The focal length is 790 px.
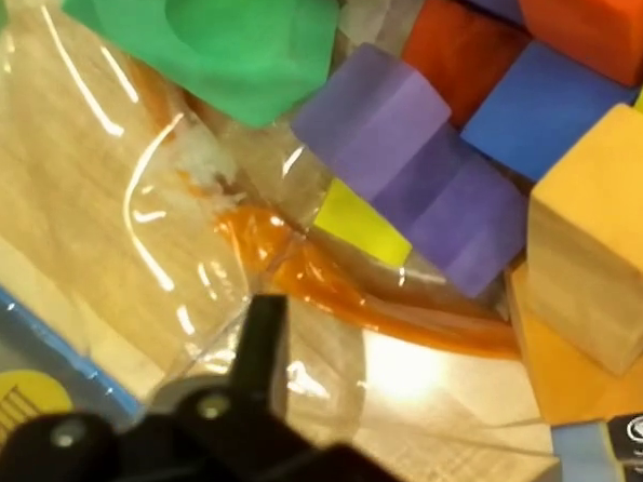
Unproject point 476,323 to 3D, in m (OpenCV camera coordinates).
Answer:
(0.060, 0.032, 0.303)

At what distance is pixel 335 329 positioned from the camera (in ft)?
1.043

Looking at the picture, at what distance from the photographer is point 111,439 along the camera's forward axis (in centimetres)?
10.8

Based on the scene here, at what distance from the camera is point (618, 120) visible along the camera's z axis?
196mm

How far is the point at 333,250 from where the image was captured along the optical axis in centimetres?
30.0

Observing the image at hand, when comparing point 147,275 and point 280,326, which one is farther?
point 147,275

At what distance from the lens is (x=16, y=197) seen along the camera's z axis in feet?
1.057

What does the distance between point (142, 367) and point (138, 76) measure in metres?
0.130

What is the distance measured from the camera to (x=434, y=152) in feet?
0.781

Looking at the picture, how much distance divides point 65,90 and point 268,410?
22.3cm

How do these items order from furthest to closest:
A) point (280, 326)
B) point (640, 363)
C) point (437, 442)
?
point (437, 442) → point (640, 363) → point (280, 326)

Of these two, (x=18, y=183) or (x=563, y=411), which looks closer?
(x=563, y=411)

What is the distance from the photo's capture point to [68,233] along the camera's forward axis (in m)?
0.324

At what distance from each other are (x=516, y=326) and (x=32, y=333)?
0.663 feet

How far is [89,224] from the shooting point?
0.322 metres

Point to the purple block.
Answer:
(414, 165)

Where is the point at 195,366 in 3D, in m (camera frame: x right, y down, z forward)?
(-0.053, 0.053, 0.337)

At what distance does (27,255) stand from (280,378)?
0.758 feet

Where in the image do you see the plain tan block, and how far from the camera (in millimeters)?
[631, 218], 184 millimeters
